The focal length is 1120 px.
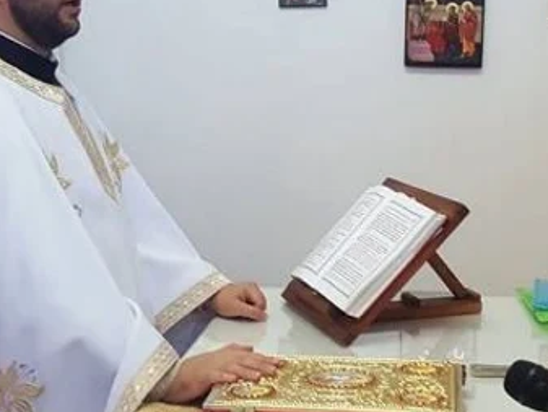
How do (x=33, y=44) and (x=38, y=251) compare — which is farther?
(x=33, y=44)

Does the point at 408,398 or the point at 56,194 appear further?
the point at 56,194

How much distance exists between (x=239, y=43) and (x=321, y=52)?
25cm

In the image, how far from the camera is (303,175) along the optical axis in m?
3.44

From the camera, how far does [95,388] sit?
1.91 m

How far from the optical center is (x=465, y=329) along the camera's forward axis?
205 centimetres

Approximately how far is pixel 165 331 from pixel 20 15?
2.33 feet

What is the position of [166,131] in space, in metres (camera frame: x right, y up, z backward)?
(-0.33, 0.23, -3.48)

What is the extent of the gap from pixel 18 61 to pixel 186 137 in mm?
1226

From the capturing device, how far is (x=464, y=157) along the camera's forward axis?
334 centimetres

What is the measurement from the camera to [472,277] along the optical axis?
3.42m

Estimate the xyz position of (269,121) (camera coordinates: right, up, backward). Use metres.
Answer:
(-0.01, 0.26, -3.43)

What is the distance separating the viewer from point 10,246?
6.46 ft

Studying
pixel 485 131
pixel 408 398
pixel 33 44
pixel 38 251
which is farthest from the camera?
pixel 485 131

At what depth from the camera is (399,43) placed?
10.9 ft

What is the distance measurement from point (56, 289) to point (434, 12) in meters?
1.72

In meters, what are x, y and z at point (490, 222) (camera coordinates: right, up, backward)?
(0.66, -0.05, -3.37)

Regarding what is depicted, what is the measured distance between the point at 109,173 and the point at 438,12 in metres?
1.28

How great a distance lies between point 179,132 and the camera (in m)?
3.47

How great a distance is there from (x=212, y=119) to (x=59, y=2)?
119 centimetres

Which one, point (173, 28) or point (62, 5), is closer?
point (62, 5)

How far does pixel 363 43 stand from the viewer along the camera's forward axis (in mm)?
3329

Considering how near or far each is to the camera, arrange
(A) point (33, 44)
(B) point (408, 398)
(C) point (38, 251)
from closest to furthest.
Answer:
(B) point (408, 398) < (C) point (38, 251) < (A) point (33, 44)
